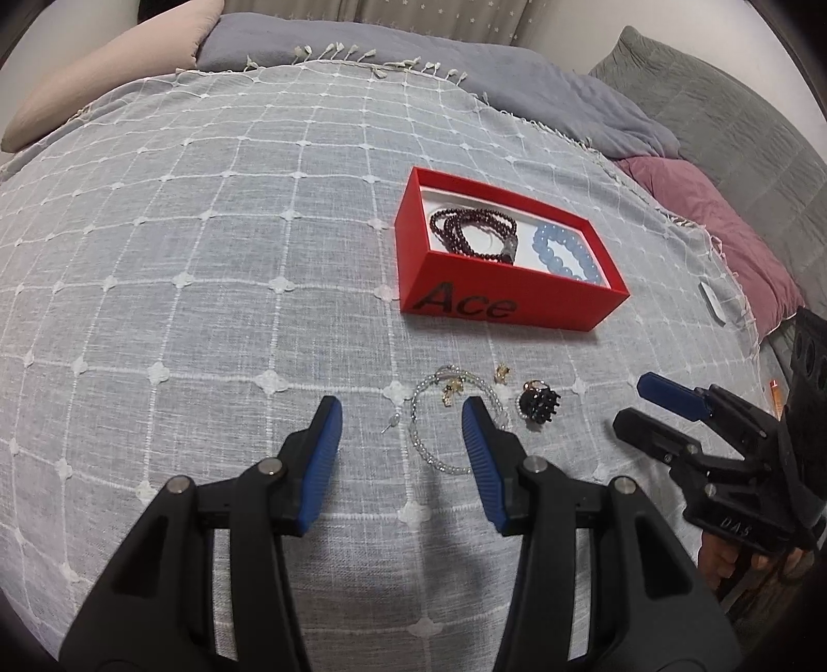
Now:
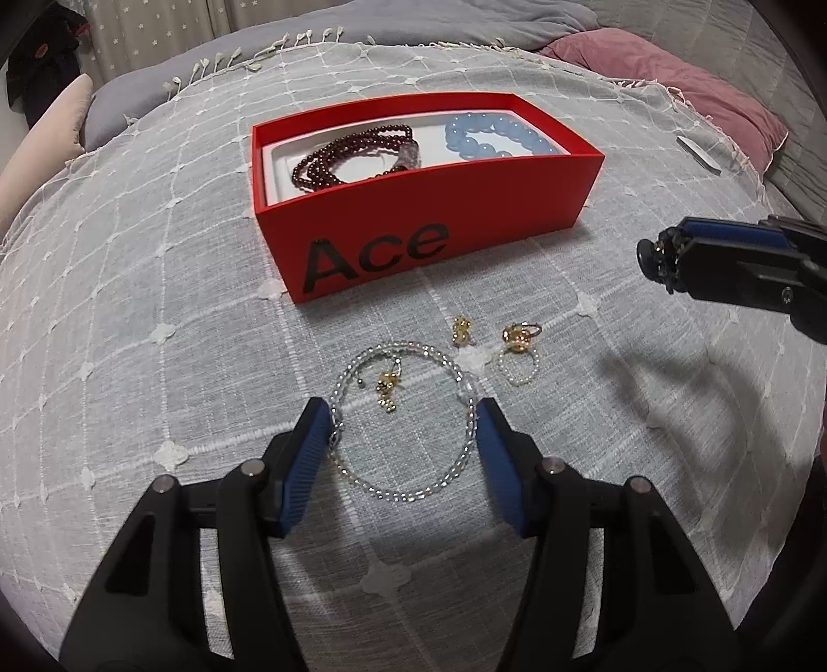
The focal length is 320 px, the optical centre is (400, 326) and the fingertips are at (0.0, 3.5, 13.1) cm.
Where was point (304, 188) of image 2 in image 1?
[438, 237]
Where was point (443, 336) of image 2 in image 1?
[489, 372]
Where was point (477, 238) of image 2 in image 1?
[528, 318]
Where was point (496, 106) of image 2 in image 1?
[573, 225]
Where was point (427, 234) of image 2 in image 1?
[503, 305]
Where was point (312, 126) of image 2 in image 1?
[453, 188]
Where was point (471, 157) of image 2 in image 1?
[546, 264]
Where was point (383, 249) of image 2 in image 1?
[475, 303]
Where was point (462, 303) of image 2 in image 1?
[506, 356]
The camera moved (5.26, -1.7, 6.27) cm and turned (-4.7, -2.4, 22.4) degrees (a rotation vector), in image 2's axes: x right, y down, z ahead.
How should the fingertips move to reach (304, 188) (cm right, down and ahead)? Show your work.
Same point in image 1: (438, 237)
Lens distortion: too large to triangulate
Depth ≈ 13.6 cm
Right of the camera ≈ -4.5 cm
Down from the camera ≈ -6.5 cm
From the fingertips = (right, down, depth) - fingertips = (-4.5, -6.5, 13.6) - (0.0, 3.5, 13.1) = (-4.5, -10.0, 0.5) cm
If I closed now, would that point be between the fingertips? no
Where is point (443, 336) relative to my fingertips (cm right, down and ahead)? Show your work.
Same point in image 1: (489, 372)
Lens distortion: too large to triangulate
Depth ≈ 14.0 cm
Right of the camera = (x - centre x) * depth / focal length = (443 - 400) * 14.0 / 320 = 1.9 cm
Down from the camera = (y - centre y) * depth / focal length = (336 - 326) * 14.0 / 320 = 0.4 cm
From the fingertips = (right, down, depth) - fingertips = (1.9, 0.4, 14.0) - (0.0, 3.5, 13.1) = (1.9, -3.1, 0.9) cm
If I closed now, would that point be between the fingertips? no
